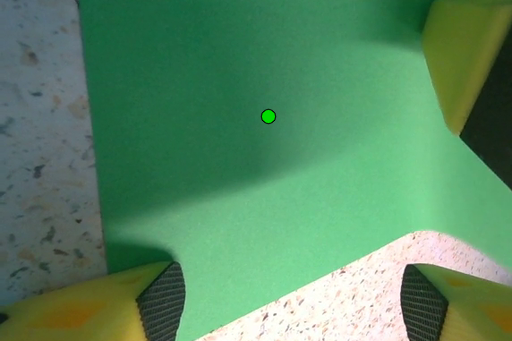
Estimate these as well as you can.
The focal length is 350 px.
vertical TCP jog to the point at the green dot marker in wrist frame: 4cm up
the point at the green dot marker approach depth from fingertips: 2cm
